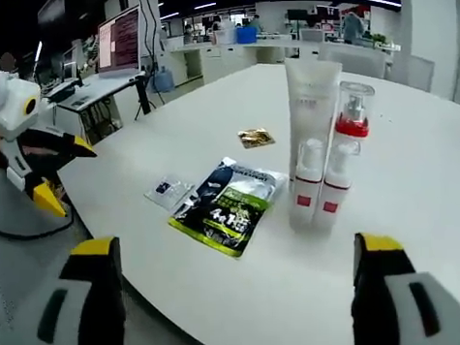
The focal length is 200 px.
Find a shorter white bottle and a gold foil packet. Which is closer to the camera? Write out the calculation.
Shorter white bottle: pixel (309, 172), depth ~ 18.5 cm
Gold foil packet: pixel (253, 138), depth ~ 43.1 cm
Compare the depths: 18.5 < 43.1
Closer to the camera: shorter white bottle
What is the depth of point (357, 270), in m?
0.069
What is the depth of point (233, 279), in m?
0.184
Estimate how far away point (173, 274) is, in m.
0.190
